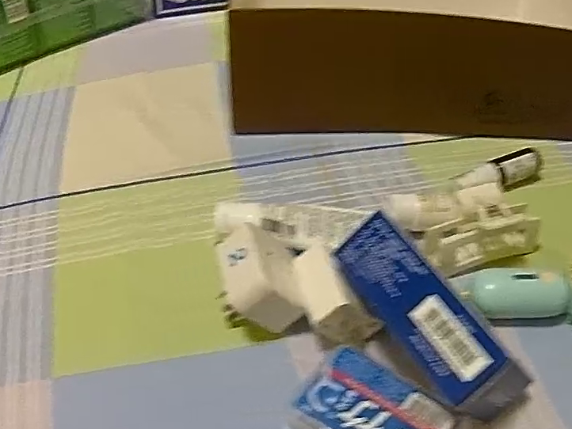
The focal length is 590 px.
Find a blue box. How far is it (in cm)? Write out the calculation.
Pixel: (468, 369)
Endpoints: (399, 344), (457, 296)
Size in the image = √((457 − 399)² + (344 − 296)²) = 75 px
True size ≈ 3.9 cm
Depth = focal length × true size ÷ size in the image = 590 × 3.9 ÷ 75 = 30.7 cm
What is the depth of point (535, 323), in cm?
38.6
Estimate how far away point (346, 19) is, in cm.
41.4
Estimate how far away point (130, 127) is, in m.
0.494
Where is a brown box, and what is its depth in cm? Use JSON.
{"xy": [354, 30], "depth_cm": 42.2}
